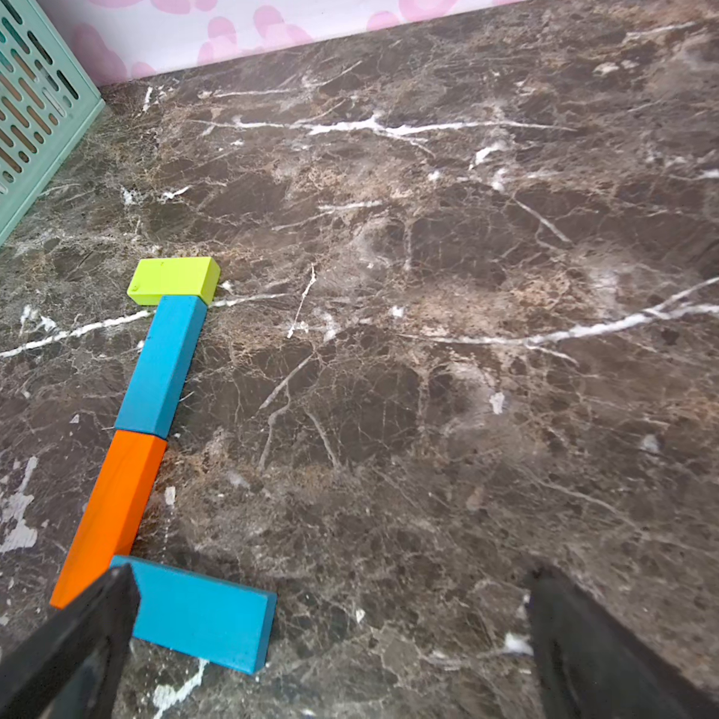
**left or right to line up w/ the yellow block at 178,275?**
Pretty sure it's left.

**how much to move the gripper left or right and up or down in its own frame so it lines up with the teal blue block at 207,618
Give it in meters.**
Shift 0.058 m left and 0.097 m down.

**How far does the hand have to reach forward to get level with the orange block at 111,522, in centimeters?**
Roughly 9.7 cm.

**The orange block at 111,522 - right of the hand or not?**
Nope.

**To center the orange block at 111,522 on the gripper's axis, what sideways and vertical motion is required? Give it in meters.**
Move 0.120 m left and 0.085 m down.

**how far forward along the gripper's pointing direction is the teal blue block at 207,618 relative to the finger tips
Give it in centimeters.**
Close to 5.6 cm.

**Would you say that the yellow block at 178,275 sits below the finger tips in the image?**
Nope.

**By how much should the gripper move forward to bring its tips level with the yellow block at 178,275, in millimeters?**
216 mm in the pointing direction.

